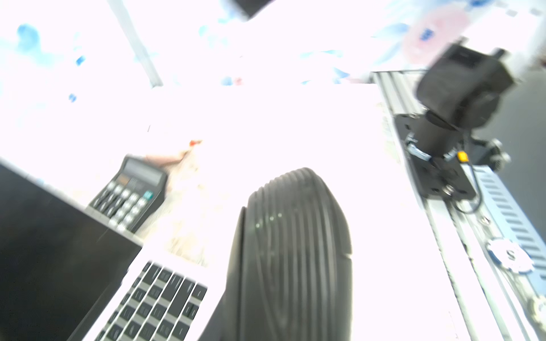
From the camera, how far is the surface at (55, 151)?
Close to 44.3 cm.
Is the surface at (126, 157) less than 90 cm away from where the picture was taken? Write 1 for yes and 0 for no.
1
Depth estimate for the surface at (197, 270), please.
Maybe 25.8 cm.
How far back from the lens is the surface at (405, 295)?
I'd estimate 22.0 cm.
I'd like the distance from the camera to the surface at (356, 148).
37.1 cm, roughly.
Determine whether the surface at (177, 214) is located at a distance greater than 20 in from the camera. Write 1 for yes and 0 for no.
0
